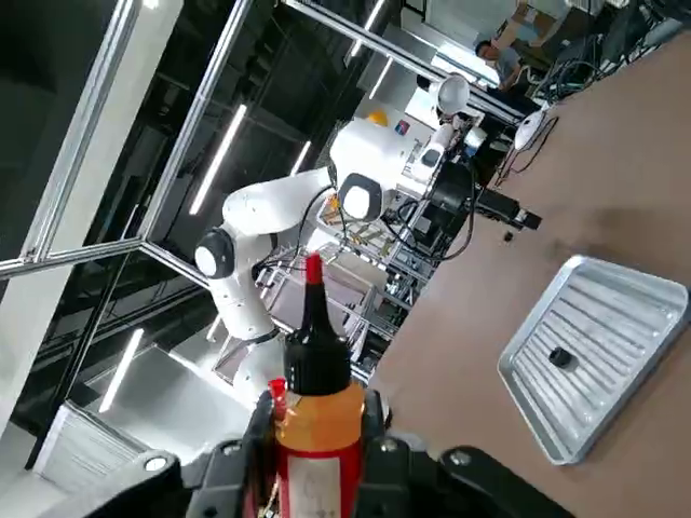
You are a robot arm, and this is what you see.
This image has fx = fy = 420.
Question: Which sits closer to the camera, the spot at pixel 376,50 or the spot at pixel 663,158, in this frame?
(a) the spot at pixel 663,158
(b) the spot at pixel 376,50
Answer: (a) the spot at pixel 663,158

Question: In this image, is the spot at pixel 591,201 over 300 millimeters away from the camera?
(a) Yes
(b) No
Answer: (a) Yes

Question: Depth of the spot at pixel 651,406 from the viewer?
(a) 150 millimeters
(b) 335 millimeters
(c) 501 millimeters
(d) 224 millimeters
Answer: (b) 335 millimeters

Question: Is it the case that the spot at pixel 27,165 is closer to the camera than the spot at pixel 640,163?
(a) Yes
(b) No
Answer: (b) No

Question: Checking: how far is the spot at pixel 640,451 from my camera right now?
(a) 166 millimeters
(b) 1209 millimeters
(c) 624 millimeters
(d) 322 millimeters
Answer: (d) 322 millimeters

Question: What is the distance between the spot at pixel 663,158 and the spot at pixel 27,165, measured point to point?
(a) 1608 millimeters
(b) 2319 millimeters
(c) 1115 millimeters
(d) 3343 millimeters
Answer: (d) 3343 millimeters

